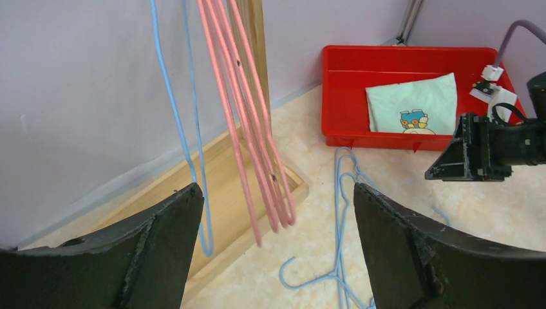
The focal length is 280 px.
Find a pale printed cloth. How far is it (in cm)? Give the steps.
Position in the image: (411, 103)
Edges: (369, 111), (456, 103)
Apparent size = √((456 - 369)² + (111 - 103)²) = 87 px
Actual size ≈ 20.6 cm
Distance from the camera = focal length × actual size / apparent size = 280 × 20.6 / 87 = 66.3 cm
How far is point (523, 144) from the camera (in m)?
0.369
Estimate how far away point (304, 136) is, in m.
0.696
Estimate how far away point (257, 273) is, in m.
0.541
